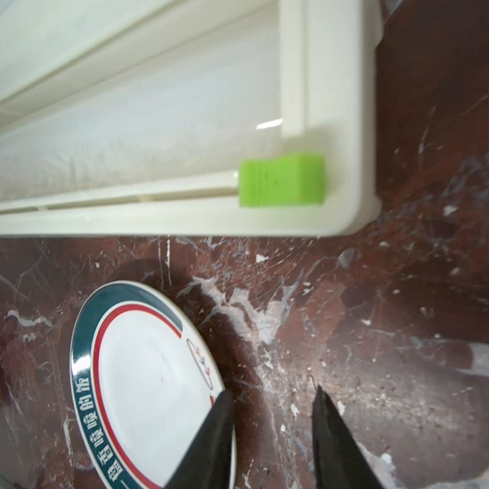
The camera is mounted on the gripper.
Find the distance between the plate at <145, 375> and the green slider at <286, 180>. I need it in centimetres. 22.0
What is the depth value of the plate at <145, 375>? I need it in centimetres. 22.2
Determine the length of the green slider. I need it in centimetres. 2.1
